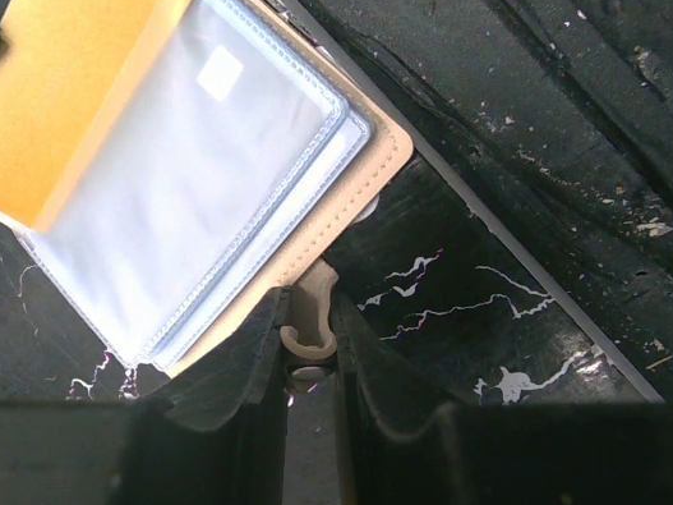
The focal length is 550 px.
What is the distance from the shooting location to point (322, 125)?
0.425ft

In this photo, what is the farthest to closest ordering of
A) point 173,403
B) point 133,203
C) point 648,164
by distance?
point 133,203 → point 648,164 → point 173,403

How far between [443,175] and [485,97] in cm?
2.1

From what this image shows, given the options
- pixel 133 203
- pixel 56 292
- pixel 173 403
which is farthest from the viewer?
pixel 56 292

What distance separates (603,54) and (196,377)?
0.107m

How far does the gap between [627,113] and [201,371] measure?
0.346 feet

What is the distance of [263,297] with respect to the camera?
0.136m

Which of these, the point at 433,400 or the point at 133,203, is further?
the point at 133,203

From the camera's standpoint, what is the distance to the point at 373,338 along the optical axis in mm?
107

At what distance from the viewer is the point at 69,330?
180 millimetres

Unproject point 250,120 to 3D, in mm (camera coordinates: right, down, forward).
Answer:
(-21, -32, 134)

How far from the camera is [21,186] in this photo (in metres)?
0.149

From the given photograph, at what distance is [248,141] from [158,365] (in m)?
0.077

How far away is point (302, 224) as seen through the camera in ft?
0.458

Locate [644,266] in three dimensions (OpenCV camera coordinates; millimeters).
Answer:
(75, 3, 136)

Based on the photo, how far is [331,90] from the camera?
0.415 ft

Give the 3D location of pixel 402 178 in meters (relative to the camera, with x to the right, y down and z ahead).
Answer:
(0.016, -0.018, 0.136)

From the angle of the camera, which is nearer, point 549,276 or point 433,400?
point 433,400

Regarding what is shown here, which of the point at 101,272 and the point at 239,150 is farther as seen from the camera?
the point at 101,272

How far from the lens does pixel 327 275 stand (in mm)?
146

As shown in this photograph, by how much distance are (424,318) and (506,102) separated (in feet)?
0.190

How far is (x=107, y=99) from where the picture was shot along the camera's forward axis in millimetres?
139

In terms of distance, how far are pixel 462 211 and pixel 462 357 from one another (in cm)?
4.0
